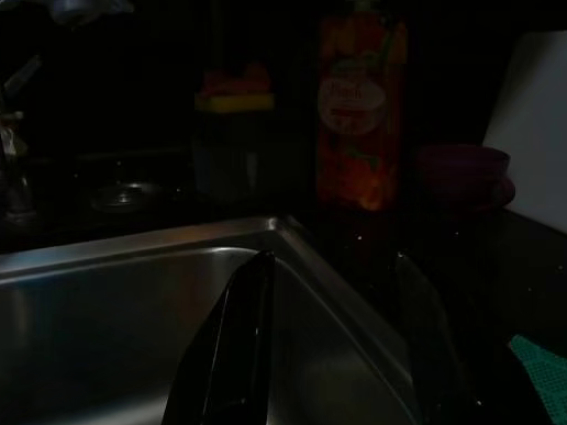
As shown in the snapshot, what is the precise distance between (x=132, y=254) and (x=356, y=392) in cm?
27.4

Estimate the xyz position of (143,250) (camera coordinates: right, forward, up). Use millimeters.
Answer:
(-150, 480, -40)

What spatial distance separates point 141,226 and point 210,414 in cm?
45.4

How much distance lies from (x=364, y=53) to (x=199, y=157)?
229 mm

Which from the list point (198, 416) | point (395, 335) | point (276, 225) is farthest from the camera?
point (276, 225)

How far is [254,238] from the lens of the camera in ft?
1.691

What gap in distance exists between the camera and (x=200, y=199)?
21.63 inches

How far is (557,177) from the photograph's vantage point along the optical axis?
0.455 metres

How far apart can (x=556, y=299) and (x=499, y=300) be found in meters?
0.044

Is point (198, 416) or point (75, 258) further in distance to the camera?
point (75, 258)

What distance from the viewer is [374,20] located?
431mm

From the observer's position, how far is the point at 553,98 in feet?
1.524

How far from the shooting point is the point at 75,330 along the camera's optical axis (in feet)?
1.548

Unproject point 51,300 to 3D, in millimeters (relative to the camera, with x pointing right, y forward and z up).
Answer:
(-234, 456, -88)

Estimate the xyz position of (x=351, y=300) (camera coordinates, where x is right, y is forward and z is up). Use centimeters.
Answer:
(5.7, 37.4, -7.4)

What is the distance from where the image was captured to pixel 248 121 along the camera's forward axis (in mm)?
511

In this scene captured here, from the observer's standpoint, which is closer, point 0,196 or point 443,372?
point 443,372

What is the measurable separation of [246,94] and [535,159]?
333mm

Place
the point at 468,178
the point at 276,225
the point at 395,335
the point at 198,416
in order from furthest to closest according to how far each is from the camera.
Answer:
the point at 276,225, the point at 468,178, the point at 395,335, the point at 198,416

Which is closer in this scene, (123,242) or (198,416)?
(198,416)

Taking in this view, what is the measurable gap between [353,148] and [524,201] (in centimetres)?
20.4

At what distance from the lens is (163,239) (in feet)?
1.619

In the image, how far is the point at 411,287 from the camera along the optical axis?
0.097 metres
